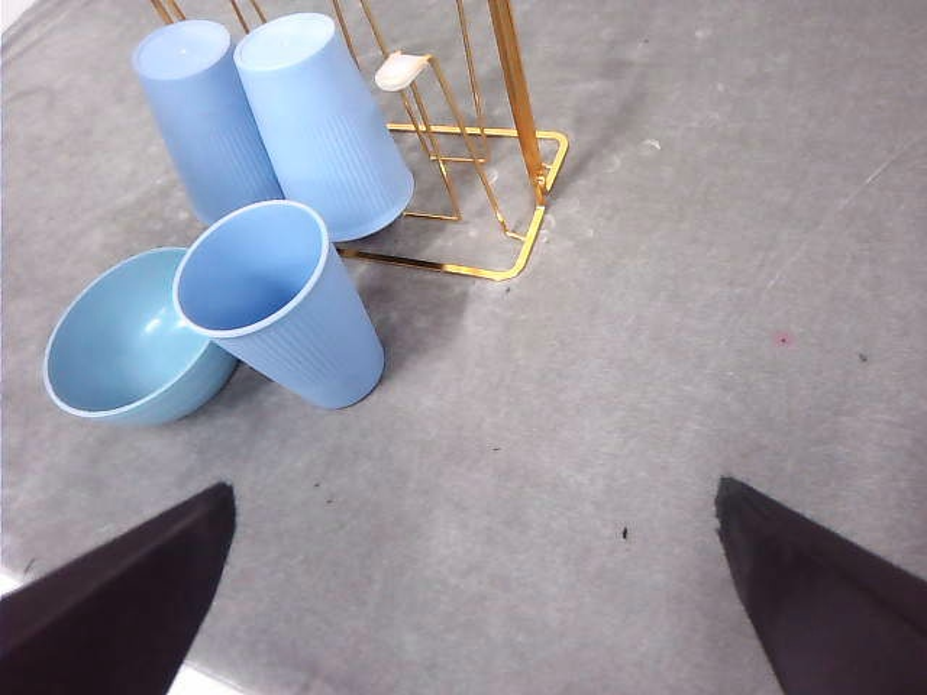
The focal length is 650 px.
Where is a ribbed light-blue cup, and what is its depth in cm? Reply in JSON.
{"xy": [336, 158], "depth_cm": 36.8}
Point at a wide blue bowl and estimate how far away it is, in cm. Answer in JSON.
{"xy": [126, 362], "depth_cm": 43.0}
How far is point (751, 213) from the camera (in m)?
0.387
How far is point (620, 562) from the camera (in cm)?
30.6
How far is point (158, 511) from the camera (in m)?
0.386
